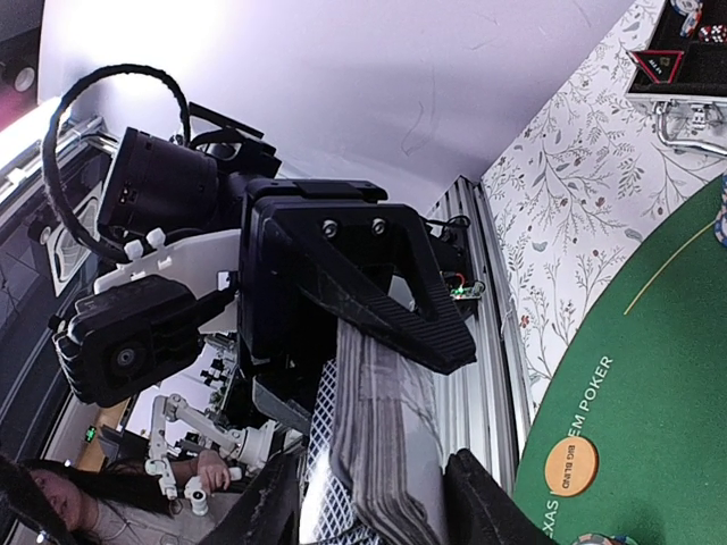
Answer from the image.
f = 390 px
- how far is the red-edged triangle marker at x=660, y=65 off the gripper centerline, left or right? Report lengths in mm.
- Probably 304 mm to the right.
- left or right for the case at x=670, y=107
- My answer: right.
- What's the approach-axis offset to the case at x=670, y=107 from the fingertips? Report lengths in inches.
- Estimated 9.2 in.
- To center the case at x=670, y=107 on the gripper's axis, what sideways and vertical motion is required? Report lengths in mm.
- It's 282 mm to the right and 114 mm up.
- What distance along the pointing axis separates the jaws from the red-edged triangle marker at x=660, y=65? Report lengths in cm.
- The red-edged triangle marker at x=660, y=65 is 27.8 cm ahead.
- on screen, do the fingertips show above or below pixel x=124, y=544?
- In the frame, the fingertips are above pixel x=124, y=544.
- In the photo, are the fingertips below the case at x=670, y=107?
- Yes.
